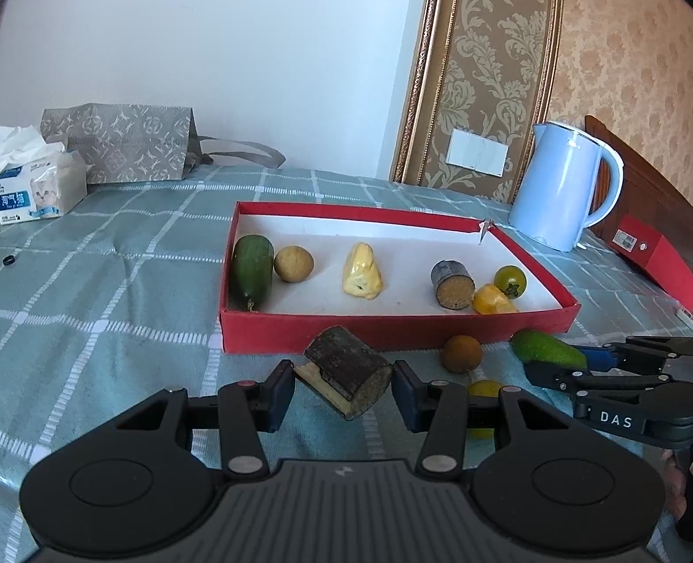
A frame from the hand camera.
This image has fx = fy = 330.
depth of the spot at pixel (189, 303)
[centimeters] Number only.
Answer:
22.8
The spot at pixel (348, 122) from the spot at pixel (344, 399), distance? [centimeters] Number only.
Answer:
75.7
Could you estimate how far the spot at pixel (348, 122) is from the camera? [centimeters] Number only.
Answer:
74.8
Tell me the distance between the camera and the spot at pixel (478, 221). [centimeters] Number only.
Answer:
41.5
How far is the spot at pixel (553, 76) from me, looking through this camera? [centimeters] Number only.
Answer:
64.9
